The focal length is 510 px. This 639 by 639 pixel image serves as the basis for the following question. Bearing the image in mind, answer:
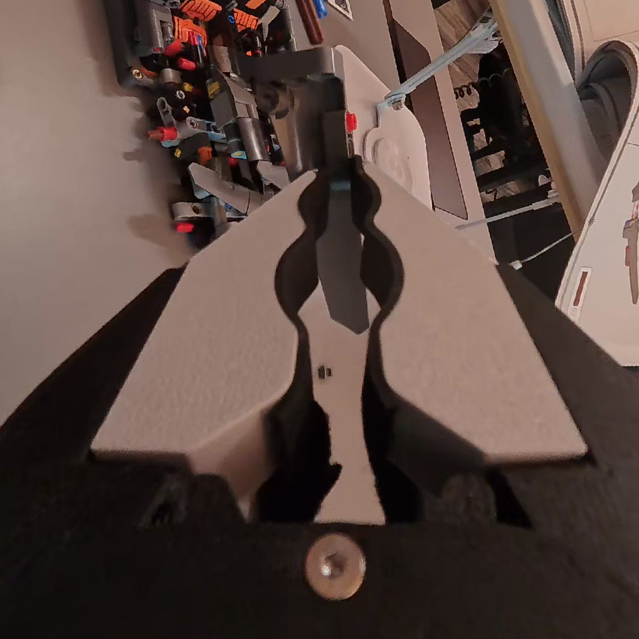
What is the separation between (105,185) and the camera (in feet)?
0.78

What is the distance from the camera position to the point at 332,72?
0.13 m

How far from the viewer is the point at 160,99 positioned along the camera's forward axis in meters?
0.25

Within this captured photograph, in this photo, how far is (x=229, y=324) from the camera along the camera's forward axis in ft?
0.28

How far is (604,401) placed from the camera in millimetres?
73

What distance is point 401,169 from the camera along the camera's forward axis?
464 mm

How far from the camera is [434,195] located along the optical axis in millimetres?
543

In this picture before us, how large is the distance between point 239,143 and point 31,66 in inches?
3.90

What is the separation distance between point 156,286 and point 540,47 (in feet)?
1.10

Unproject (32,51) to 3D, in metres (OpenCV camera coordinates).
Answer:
(-0.133, -0.126, 0.218)

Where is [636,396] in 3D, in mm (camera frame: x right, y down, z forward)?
(45, 10, 73)

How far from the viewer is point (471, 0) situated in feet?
10.94

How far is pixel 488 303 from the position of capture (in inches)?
3.40

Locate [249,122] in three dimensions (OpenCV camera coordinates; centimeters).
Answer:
(-3.6, -10.1, 24.1)
